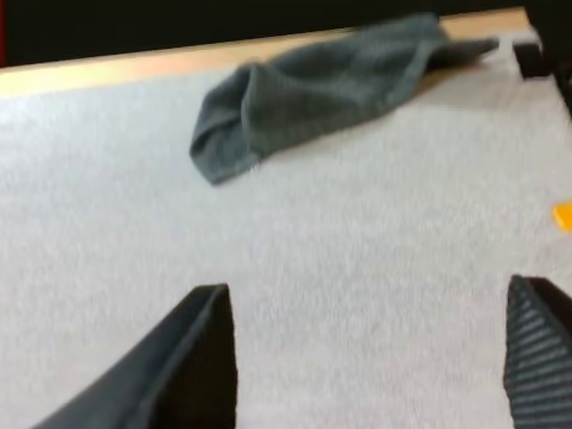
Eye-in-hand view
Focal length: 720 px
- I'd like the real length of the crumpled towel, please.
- I'd put the crumpled towel at 259 mm.
